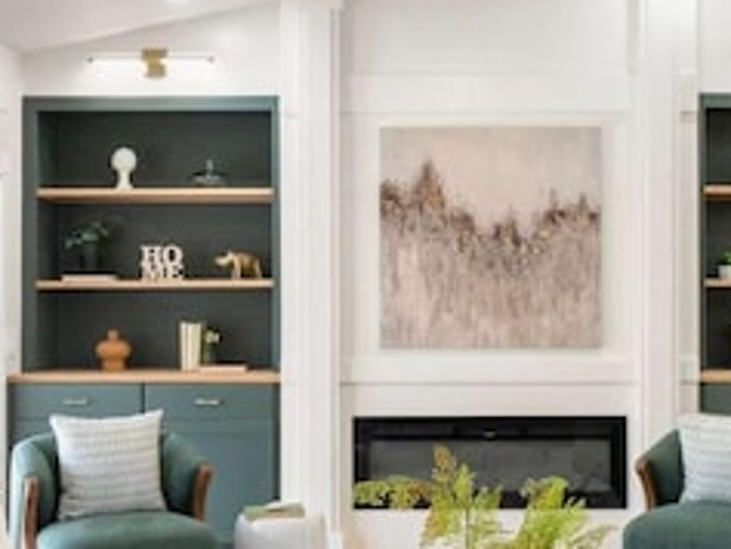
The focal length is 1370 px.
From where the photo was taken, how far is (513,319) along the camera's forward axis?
21.2 ft

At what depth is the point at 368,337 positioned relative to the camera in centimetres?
651

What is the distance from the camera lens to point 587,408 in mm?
6386

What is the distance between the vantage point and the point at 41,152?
6833 mm

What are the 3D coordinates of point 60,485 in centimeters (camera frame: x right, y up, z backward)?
(-108, -75, -495)

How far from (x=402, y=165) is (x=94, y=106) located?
1.54m

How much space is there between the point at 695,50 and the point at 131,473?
327 centimetres

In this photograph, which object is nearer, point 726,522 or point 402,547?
point 726,522

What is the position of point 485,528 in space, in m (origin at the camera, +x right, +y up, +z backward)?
(0.21, -0.45, -2.42)

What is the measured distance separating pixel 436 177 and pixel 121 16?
5.30 ft

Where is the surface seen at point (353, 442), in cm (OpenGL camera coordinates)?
(-5, -80, -649)

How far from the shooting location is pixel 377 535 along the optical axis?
6.44m

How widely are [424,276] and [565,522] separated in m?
4.12

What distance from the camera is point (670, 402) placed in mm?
6226

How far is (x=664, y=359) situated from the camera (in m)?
6.23

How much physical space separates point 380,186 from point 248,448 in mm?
1385

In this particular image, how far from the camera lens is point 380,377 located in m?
6.47

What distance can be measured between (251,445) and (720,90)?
2.77m

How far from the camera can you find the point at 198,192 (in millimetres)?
6697

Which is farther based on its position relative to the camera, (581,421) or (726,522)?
(581,421)
